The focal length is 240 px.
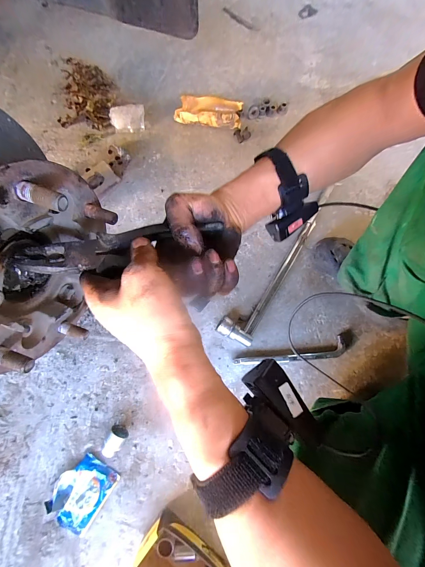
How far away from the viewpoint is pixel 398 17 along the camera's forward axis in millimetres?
870

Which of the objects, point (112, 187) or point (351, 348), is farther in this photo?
point (112, 187)

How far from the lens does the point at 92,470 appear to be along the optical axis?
0.46m

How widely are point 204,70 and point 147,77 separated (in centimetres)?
17.2

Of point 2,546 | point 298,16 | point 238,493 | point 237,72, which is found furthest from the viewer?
point 298,16

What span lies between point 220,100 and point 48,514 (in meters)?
1.04

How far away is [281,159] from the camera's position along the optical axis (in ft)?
0.95

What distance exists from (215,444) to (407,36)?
4.340ft

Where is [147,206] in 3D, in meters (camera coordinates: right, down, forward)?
(-0.173, -0.200, 0.636)

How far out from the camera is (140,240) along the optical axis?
22.1 centimetres

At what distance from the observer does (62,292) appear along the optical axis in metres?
0.28

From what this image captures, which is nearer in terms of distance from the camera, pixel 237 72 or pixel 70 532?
pixel 70 532

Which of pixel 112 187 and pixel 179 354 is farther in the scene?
pixel 112 187

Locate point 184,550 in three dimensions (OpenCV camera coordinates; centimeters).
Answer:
(-5.0, 47.8, 41.0)

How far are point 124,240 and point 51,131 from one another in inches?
27.77

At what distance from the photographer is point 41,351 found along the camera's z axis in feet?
0.82

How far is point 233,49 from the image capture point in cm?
77.2

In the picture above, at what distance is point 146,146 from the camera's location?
68.0 cm

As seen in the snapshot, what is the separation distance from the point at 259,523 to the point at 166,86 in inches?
37.91

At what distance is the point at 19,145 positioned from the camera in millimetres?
250

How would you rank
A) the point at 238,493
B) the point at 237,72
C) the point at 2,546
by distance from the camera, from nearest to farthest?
the point at 238,493
the point at 2,546
the point at 237,72

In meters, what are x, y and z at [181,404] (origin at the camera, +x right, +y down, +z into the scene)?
(-0.021, 0.080, 0.156)

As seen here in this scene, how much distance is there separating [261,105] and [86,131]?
0.51 meters
